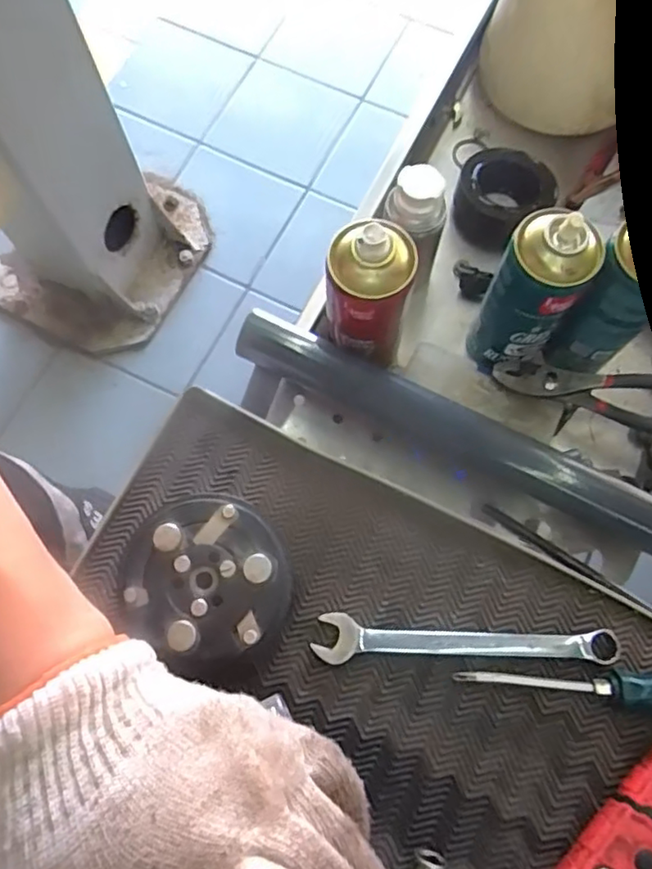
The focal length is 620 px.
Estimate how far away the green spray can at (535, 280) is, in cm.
48.3
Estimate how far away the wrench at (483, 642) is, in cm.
42.3
